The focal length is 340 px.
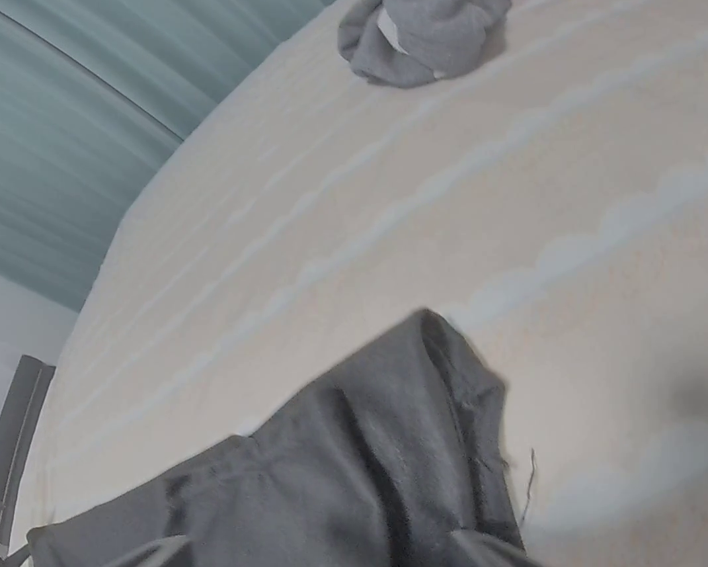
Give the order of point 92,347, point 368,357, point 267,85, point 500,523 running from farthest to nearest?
point 267,85 > point 92,347 > point 368,357 > point 500,523

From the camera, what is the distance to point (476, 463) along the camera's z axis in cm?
9.7

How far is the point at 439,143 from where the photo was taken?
0.665ft

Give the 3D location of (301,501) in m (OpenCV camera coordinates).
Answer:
(-0.019, 0.082, 0.113)

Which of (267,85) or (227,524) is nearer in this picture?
(227,524)

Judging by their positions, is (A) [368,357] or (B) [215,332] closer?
(A) [368,357]

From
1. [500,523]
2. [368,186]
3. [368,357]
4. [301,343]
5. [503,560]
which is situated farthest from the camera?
[368,186]

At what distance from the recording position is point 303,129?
0.350 meters

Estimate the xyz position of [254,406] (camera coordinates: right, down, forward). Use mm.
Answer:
(-53, 65, 172)

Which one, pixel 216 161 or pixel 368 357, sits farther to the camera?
pixel 216 161

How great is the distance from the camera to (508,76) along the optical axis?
0.669 feet

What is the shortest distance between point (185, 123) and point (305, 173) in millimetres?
1350

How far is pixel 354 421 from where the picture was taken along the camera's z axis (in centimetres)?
11.9

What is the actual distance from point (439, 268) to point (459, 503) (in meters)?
0.098

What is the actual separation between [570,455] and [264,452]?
4.70 inches

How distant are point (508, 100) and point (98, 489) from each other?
0.465m

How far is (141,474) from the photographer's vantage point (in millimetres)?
206

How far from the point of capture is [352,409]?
0.122m

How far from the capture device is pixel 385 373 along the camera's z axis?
0.118 m

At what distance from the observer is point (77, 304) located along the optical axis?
207.1 centimetres

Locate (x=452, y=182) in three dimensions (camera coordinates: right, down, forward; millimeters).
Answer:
(51, -53, 179)

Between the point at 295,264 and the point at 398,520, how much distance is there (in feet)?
0.534

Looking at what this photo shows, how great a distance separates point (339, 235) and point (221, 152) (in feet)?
1.514
